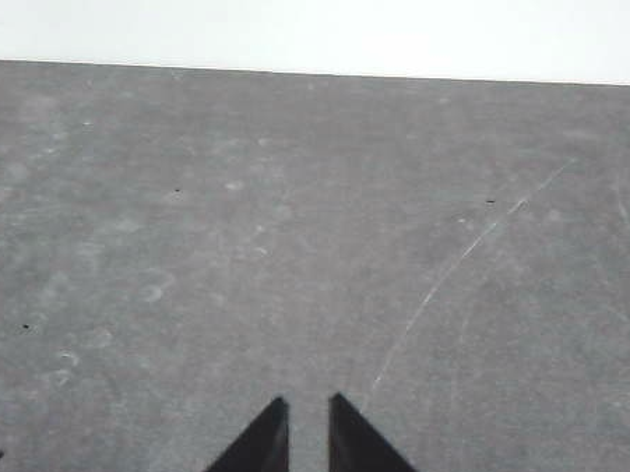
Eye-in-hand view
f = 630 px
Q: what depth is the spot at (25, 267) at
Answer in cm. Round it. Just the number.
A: 36
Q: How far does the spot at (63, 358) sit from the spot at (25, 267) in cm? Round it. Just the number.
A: 9
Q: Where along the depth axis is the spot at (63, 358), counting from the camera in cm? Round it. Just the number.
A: 30
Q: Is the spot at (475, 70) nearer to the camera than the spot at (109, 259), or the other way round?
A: spot at (109, 259)
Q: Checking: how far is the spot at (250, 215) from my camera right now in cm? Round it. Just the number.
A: 43
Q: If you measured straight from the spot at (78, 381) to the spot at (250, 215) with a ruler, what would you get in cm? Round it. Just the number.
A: 18
